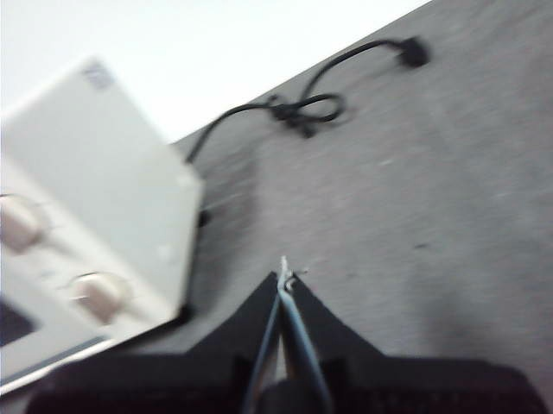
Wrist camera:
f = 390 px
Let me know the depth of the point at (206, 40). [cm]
68.6

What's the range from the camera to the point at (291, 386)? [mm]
93

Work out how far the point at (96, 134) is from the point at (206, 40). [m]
0.446

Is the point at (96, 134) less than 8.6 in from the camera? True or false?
False

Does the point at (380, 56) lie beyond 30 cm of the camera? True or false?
True

